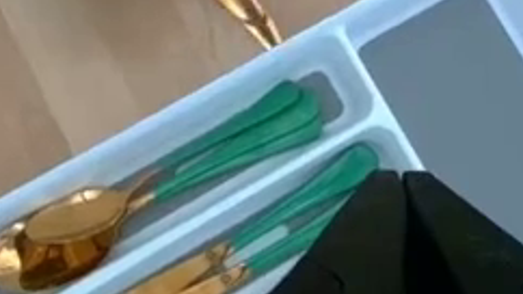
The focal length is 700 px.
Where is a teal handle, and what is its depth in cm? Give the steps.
Pixel: (284, 132)
Endpoints: (181, 193), (318, 111)
Span in pixels = √((318 − 181)² + (193 − 111)²) = 160 px
Real span ≈ 9.4 cm
Depth = focal length × real span ÷ span in pixels = 700 × 9.4 ÷ 160 = 41.1 cm
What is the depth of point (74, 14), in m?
0.429
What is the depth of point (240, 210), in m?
0.396
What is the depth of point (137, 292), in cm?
39.5
